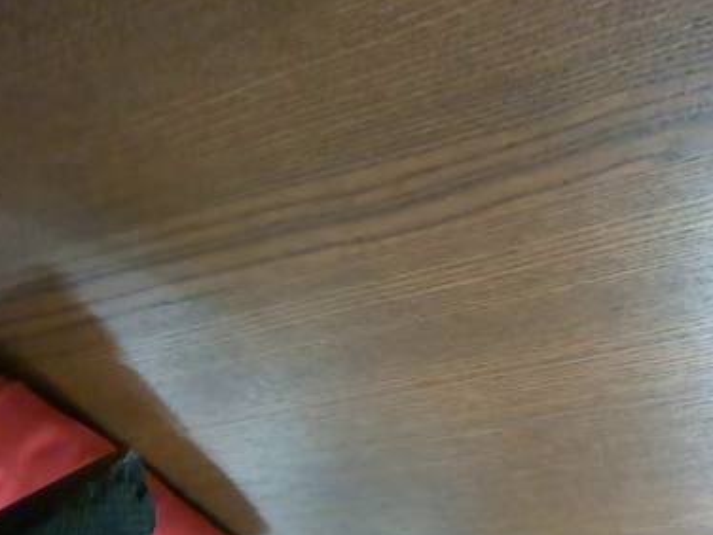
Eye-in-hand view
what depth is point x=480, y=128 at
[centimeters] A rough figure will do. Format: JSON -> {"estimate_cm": 21}
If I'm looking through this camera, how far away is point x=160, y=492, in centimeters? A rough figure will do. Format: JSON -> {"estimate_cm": 34}
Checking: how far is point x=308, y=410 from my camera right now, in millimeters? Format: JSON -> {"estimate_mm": 294}
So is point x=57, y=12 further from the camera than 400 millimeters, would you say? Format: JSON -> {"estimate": false}
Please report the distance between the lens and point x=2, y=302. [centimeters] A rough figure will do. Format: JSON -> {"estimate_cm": 31}
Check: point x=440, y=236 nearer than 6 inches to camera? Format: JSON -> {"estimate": false}
